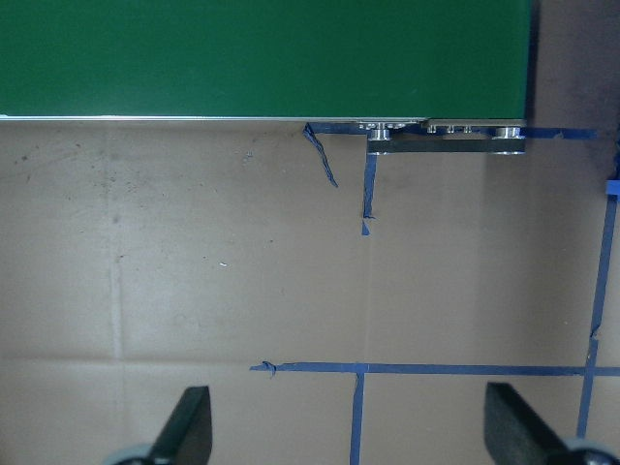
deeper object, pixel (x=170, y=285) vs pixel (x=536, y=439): pixel (x=170, y=285)
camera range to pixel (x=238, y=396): 46.7 centimeters
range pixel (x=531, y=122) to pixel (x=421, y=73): 14.4 centimeters
